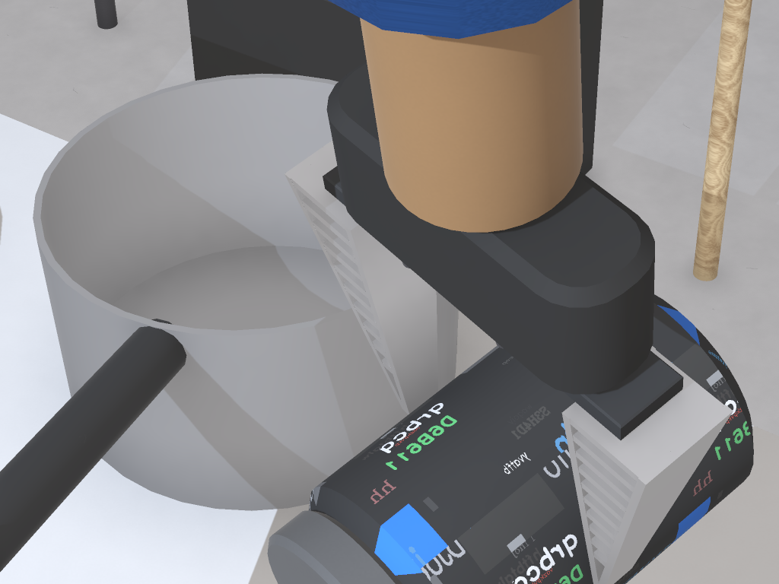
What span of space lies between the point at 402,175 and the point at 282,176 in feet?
1.41

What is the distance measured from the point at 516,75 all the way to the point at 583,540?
178mm

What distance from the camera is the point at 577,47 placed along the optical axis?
1.238ft

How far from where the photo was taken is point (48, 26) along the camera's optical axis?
8.381 ft

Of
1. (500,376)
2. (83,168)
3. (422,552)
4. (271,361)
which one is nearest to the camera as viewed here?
(422,552)

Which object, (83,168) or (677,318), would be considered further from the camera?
(83,168)

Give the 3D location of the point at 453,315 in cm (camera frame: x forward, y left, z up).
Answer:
(74.2, -2.6, -1.0)

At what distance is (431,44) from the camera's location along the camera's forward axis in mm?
356

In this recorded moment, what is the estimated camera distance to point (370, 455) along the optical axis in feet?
1.69

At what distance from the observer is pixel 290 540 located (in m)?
0.50

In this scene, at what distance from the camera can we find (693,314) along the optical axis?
6.787 ft

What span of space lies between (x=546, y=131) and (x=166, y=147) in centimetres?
43.8

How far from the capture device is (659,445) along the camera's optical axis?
419mm

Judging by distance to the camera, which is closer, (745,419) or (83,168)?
(745,419)

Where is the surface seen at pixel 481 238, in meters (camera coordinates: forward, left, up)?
(0.405, -0.020, 0.012)

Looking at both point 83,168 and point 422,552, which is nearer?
point 422,552

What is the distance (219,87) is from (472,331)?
15.2cm

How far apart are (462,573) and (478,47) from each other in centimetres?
17.9

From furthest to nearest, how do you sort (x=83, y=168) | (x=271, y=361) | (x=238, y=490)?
(x=83, y=168) > (x=238, y=490) > (x=271, y=361)

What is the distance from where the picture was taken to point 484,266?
409 millimetres

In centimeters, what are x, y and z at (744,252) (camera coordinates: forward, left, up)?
(215.0, -41.5, 4.6)

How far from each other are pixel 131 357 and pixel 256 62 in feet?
4.04

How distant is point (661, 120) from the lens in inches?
92.80
